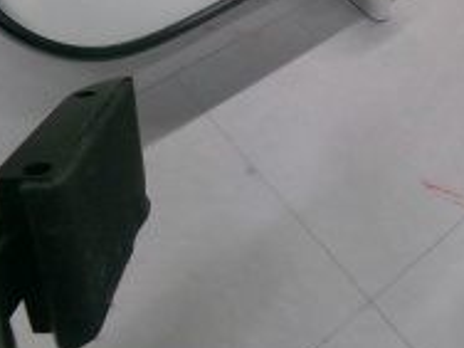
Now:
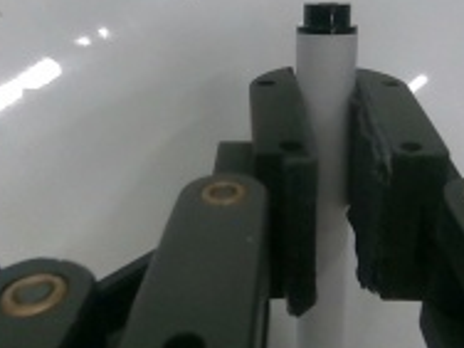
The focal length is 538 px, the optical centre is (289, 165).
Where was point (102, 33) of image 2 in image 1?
out of view
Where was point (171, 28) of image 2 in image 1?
out of view
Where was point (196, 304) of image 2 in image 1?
on the gripper
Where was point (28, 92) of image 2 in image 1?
out of view
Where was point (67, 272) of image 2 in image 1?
on the gripper
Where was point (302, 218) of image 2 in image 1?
on the gripper
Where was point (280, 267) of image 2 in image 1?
on the gripper
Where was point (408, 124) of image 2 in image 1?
on the gripper
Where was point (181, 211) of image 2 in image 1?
on the gripper
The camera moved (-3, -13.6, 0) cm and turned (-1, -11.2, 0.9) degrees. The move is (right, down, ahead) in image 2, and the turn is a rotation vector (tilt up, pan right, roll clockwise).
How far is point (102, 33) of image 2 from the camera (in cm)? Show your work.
In image 1: out of view, so can't triangulate
Depth ~ 11.1 cm
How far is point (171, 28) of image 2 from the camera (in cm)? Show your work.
In image 1: out of view, so can't triangulate
Depth ~ 11.5 cm
